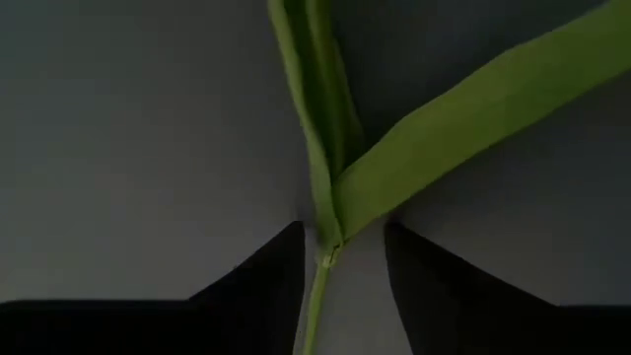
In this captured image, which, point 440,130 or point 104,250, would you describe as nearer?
point 440,130

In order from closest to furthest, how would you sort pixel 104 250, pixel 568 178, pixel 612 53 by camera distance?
pixel 612 53 < pixel 568 178 < pixel 104 250

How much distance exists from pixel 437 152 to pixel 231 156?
0.06 metres

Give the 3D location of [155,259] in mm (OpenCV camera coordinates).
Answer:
(-70, 35, 136)

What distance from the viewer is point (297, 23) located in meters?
0.07

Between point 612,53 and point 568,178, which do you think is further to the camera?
point 568,178

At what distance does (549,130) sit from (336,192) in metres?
0.05

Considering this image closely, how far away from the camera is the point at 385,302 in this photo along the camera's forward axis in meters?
0.13

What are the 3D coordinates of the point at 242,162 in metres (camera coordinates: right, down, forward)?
(-0.024, -0.005, 0.100)

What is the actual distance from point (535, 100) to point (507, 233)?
0.05m

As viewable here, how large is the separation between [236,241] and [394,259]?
0.198 ft

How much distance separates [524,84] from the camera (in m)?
0.07

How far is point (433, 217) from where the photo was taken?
0.331 ft

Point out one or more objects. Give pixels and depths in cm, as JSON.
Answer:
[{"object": "green stem", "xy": [320, 197], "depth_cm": 9.3}]

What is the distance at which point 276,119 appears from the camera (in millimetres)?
88

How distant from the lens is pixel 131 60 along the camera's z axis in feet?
0.28

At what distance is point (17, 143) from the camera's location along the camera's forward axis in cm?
11.1

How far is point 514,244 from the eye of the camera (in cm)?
10.2
